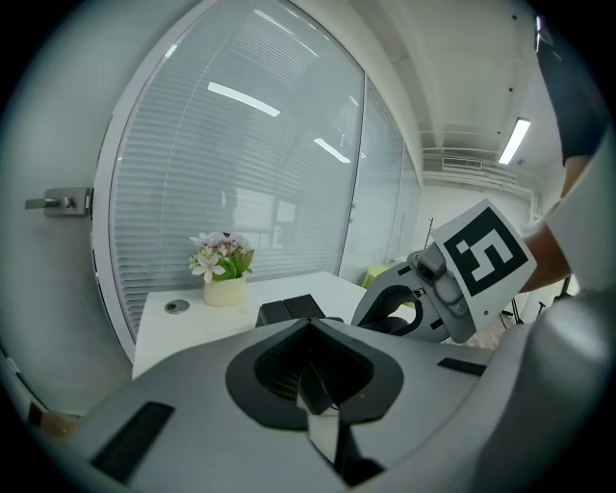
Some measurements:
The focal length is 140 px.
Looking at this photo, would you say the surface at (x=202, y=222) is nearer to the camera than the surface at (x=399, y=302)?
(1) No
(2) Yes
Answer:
(1) No
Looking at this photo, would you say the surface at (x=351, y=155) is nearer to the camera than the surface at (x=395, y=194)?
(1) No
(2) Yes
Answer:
(2) Yes
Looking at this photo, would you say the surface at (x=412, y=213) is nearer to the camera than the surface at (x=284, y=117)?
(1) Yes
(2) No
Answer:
(2) No
